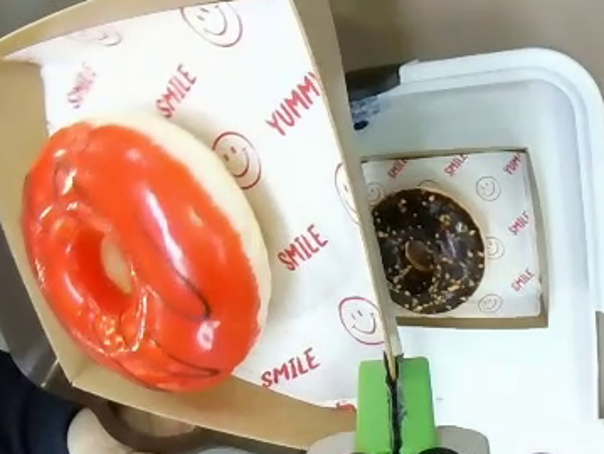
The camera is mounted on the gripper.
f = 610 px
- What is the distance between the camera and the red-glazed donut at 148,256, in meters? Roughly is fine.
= 0.16
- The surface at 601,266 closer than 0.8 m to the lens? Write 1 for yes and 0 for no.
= 1
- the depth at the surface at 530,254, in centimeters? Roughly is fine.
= 40
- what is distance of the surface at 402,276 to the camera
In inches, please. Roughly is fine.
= 17
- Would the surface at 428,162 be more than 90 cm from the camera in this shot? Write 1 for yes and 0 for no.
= 0
